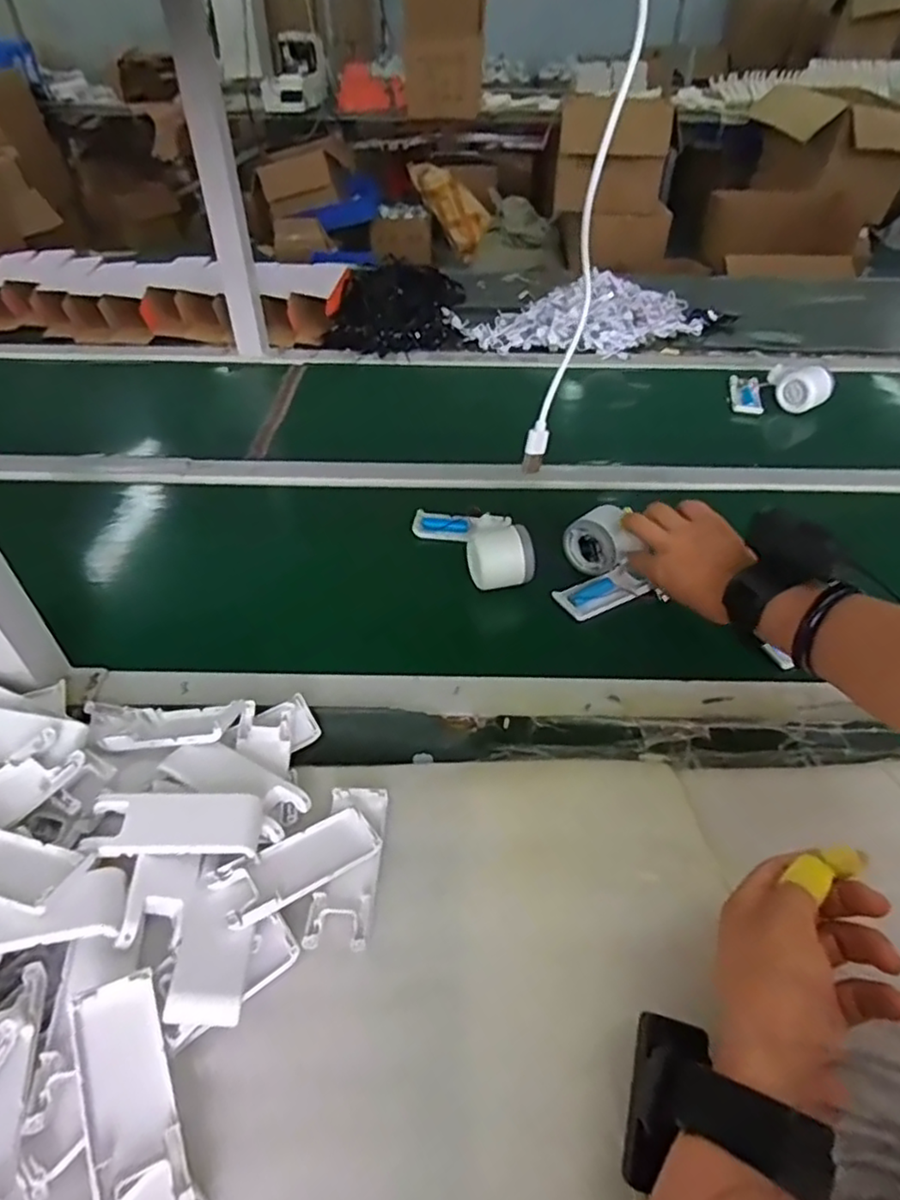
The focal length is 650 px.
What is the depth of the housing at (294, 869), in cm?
41.0
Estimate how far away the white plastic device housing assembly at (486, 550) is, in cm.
66.5
